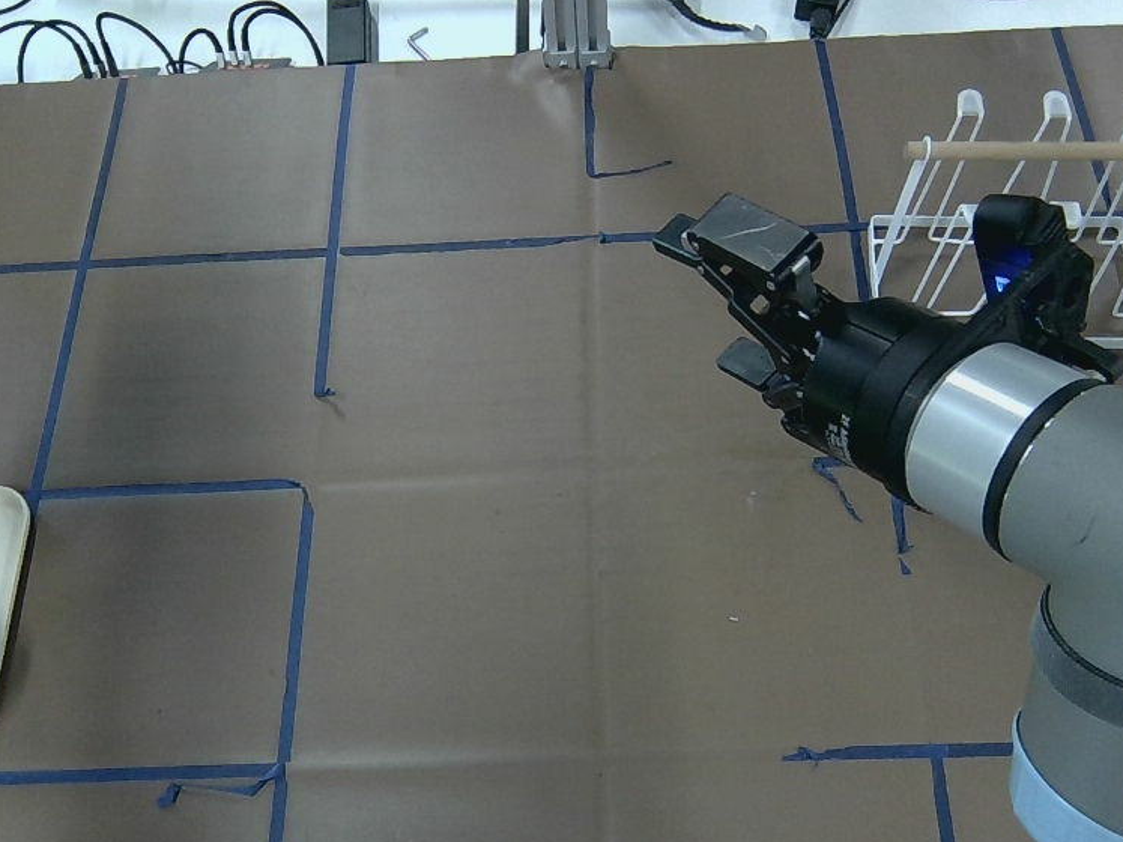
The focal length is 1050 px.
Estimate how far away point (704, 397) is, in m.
0.907
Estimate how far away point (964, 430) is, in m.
0.393
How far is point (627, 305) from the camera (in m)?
0.951
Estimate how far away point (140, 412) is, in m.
0.938
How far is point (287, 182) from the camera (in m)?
1.035
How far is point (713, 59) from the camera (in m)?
1.064
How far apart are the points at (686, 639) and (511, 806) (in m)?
0.183
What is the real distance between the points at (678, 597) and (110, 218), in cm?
67.1
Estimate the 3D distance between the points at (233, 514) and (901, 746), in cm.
56.8
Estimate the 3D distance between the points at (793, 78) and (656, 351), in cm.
34.2
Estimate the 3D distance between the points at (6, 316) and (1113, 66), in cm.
109.8
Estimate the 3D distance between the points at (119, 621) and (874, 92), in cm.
85.1
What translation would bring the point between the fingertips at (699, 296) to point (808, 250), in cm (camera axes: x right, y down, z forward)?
3.2, 0.1, -11.5
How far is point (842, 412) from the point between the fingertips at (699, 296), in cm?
14.5
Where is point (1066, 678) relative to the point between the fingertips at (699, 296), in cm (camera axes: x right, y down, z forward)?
11.5, 17.2, -16.9
